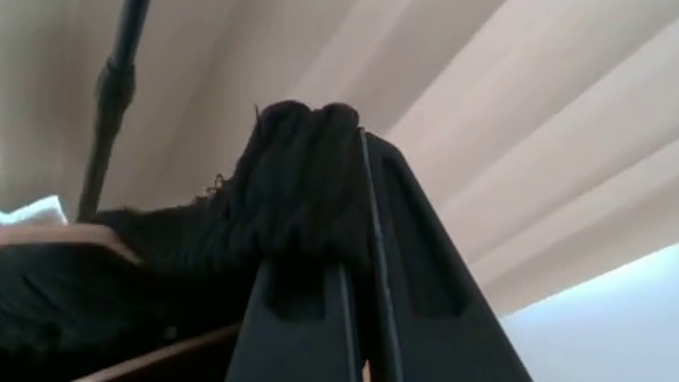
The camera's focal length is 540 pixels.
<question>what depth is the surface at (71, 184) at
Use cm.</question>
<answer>112.1 centimetres from the camera.</answer>
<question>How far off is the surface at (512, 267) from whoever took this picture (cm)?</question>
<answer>115.9 centimetres.</answer>
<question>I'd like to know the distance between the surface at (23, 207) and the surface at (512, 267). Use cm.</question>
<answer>Around 107.9 centimetres, point to point.</answer>
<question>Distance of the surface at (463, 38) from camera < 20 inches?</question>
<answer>No.</answer>
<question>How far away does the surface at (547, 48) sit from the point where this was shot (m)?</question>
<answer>Somewhere near 0.657 metres.</answer>
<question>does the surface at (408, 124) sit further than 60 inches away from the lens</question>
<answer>No.</answer>
